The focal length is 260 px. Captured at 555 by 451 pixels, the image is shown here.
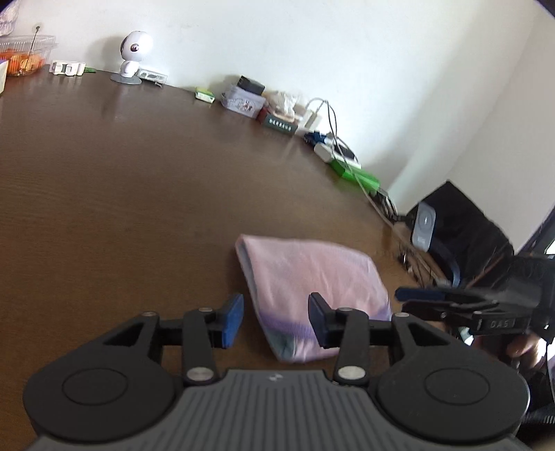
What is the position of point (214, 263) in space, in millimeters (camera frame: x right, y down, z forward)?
(-53, 26, 221)

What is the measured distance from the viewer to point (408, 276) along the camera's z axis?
408 millimetres

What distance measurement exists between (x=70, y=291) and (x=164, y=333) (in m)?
0.106

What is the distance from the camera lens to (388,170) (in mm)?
1055

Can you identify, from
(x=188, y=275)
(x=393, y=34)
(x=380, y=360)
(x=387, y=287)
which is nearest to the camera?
(x=188, y=275)

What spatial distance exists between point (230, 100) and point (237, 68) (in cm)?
11.7

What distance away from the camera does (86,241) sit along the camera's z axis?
6.47 inches

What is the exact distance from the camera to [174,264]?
7.84 inches

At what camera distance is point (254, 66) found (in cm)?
62.7

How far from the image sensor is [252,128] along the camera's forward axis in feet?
1.905

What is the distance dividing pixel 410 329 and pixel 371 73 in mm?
903

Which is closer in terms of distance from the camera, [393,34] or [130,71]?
[130,71]

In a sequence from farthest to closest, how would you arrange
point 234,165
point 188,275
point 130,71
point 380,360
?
point 130,71, point 234,165, point 380,360, point 188,275

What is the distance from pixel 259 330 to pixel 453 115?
128.0 cm

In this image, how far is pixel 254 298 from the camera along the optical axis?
0.622 feet

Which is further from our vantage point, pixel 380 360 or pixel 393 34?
pixel 393 34

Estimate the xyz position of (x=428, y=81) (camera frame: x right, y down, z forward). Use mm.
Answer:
(608, -610, 764)

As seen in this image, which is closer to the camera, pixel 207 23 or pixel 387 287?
pixel 387 287

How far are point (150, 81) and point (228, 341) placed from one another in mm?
700

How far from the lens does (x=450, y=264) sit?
714 millimetres

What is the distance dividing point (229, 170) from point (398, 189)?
3.431 ft

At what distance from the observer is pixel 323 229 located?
1.211ft

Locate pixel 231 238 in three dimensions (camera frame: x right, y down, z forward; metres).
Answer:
(-0.044, 0.005, 0.256)
